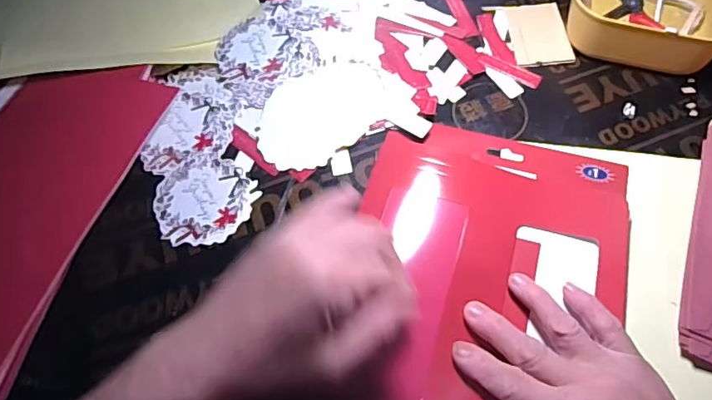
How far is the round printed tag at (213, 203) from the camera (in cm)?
39.3
